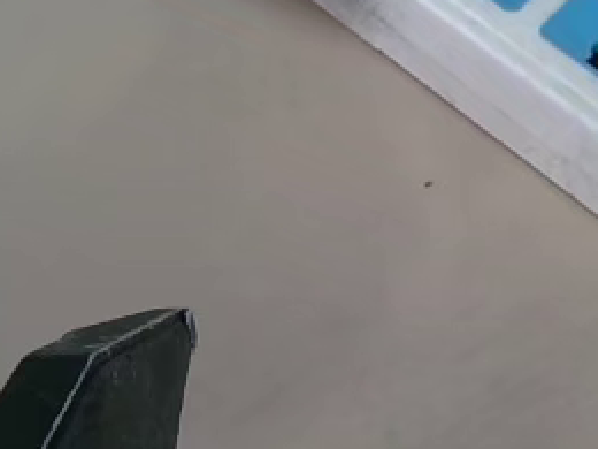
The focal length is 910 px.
Question: How far does the spot at pixel (433, 180) lie from the point of view of this shot? Answer in millimeters.
Answer: ~244mm

Question: How far does the spot at pixel (343, 374) lie from the point of view of this shot? Answer in millimeters.
Answer: ~216mm

Question: How far does the spot at pixel (251, 139) lie from the point of view of this shot? Answer in millimeters.
Answer: ~245mm

Question: How far does the spot at pixel (578, 242) lie from the point of view of this shot? Answer in millimeters.
Answer: ~238mm

Question: How far does the spot at pixel (403, 125) lie from the point of view of this shot? Answer in millimeters.
Answer: ~251mm

Question: How far does the spot at pixel (217, 166) lie from the point of view of this shot? Answer in millimeters.
Answer: ~240mm

Question: does the camera sit more than 130mm from the spot at pixel (77, 415)
Return a boolean.
Answer: false

Question: I need the actual distance from the spot at pixel (433, 180) to the spot at pixel (251, 139), not the on-screen one. Answer in millimeters.
Answer: ~50mm

